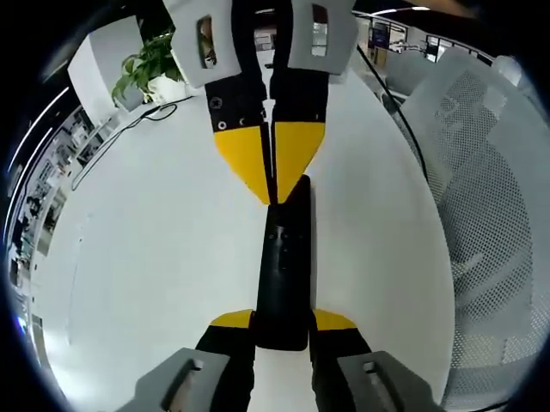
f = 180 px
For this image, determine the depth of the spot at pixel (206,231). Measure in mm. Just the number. 173
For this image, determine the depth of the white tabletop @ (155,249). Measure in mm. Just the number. 168
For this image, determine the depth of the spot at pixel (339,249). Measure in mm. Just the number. 150
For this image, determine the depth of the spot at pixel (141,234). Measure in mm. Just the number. 180
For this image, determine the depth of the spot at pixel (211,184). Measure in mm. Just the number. 205
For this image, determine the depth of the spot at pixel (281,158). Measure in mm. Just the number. 98
